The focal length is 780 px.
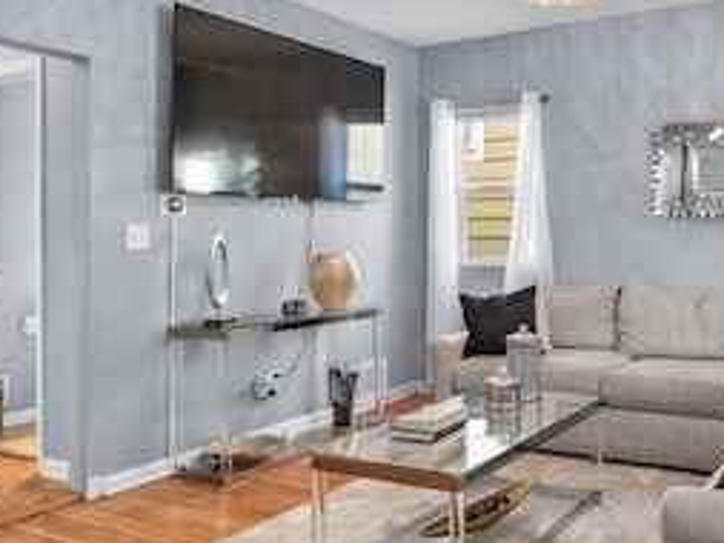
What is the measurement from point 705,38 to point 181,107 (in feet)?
9.78

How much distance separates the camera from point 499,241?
5.47m

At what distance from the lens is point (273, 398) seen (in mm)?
4726

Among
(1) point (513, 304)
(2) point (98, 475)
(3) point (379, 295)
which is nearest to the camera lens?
(2) point (98, 475)

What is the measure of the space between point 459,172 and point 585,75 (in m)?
1.17

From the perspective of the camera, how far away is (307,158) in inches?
186

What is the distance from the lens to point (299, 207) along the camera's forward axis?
4.88 m

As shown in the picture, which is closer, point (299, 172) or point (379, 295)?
point (299, 172)

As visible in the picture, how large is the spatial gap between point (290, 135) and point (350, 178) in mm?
597

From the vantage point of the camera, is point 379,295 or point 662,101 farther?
point 379,295

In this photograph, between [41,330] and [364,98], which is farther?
[364,98]

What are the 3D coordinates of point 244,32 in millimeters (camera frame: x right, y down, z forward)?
(-580, -1277, 4319)

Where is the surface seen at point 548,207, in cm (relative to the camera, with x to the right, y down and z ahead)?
(126, -43, 506)

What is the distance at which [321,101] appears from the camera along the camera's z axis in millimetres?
4801

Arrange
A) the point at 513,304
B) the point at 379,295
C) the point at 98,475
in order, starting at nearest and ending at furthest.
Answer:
the point at 98,475 < the point at 513,304 < the point at 379,295

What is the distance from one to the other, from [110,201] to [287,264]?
3.93ft

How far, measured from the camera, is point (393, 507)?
3414 mm

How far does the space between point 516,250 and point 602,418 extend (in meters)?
1.59

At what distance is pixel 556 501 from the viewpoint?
3223 millimetres

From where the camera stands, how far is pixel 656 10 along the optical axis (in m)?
4.52

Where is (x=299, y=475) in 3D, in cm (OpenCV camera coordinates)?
(-26, 98, 400)

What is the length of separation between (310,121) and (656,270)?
2294 mm

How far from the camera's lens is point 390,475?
96.4 inches
